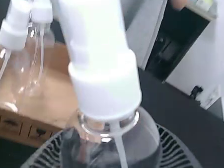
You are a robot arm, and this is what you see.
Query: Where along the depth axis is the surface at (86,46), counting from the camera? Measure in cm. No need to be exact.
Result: Close to 7 cm.
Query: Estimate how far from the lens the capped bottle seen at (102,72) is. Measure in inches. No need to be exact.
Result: It's 3 in away.
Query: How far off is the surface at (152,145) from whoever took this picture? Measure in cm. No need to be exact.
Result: That's 9 cm.
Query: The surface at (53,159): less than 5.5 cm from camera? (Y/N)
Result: N
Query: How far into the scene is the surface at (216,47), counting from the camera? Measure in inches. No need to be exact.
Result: 42 in.
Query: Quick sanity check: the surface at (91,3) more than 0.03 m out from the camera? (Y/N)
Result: Y
